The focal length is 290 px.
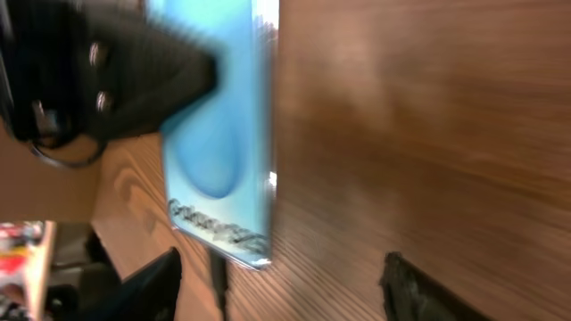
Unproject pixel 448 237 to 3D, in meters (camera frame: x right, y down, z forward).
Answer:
(0.111, 0.052, 0.192)

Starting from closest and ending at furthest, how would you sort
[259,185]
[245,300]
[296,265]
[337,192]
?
[259,185]
[337,192]
[296,265]
[245,300]

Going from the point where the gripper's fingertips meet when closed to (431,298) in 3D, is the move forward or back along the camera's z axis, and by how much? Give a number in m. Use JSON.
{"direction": "back", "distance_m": 0.030}

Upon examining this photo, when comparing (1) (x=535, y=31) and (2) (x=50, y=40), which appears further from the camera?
(1) (x=535, y=31)

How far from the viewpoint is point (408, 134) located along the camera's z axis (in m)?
0.214

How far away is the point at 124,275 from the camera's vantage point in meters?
0.563

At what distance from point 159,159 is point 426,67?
16.76 inches

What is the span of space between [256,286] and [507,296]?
0.222 meters

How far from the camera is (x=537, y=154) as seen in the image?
0.165 m

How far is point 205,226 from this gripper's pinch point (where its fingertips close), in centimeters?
5.2

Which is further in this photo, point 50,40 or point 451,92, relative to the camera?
point 451,92

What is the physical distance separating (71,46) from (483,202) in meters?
0.241

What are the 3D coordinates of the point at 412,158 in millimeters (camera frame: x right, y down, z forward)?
(95, -1, 211)

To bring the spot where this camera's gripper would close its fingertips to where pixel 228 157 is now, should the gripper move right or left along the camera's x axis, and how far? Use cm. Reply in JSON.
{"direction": "left", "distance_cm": 2.1}

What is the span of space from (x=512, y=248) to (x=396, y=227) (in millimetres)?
69

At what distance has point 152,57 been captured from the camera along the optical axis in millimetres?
115

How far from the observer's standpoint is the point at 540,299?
16.0cm

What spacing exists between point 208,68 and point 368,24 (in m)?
0.189

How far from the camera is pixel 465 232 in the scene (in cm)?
18.6

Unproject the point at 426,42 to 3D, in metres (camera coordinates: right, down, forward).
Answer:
(0.105, -0.086, 0.211)

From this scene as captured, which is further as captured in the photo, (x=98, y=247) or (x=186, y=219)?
(x=98, y=247)

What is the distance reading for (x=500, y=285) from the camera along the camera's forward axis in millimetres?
172

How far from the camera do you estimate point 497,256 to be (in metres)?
0.174

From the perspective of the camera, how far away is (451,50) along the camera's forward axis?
199 mm

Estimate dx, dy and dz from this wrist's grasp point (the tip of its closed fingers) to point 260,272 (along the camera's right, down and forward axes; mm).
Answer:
(-23, 86, 214)

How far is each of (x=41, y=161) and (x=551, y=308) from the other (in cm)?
82.1

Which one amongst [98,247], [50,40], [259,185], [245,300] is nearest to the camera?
[259,185]
